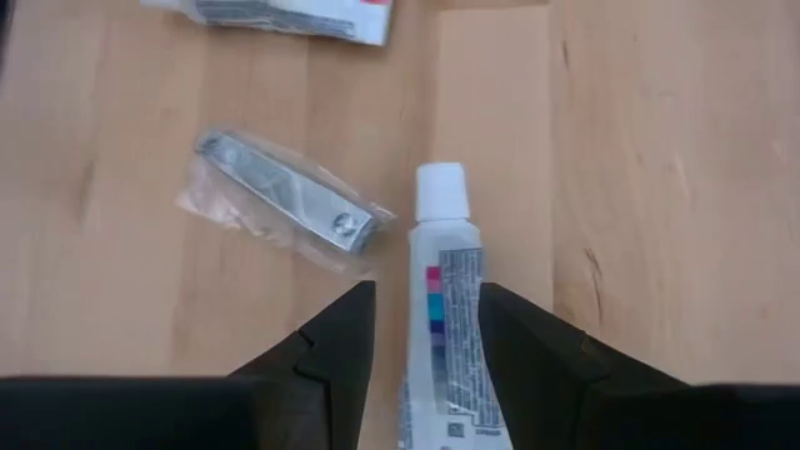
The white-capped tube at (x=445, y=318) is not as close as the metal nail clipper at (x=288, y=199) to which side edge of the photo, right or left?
Left.
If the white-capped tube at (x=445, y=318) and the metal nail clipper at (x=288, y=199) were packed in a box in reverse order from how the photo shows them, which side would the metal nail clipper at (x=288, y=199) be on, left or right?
Right.
